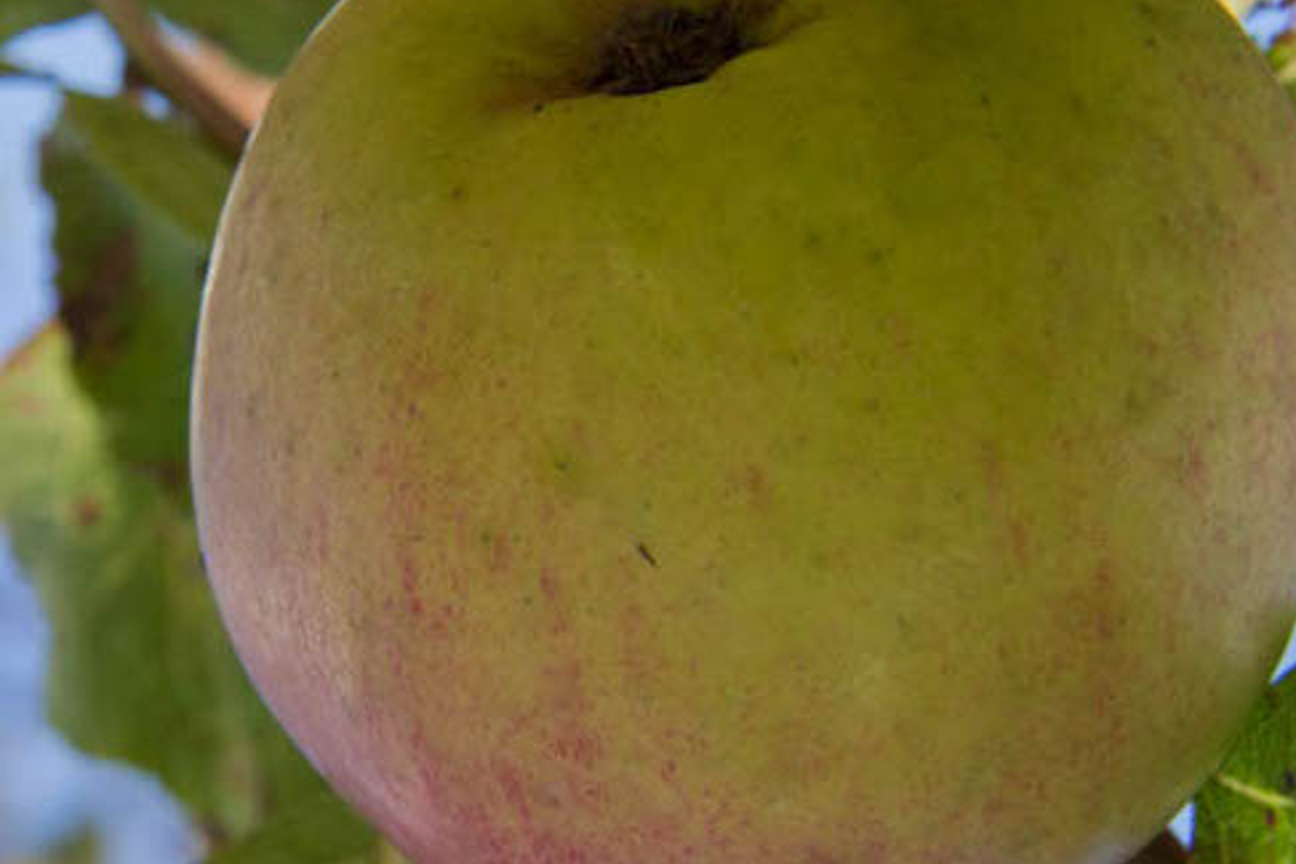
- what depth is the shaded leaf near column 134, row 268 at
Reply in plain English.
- The shaded leaf near column 134, row 268 is at a depth of 316 millimeters.
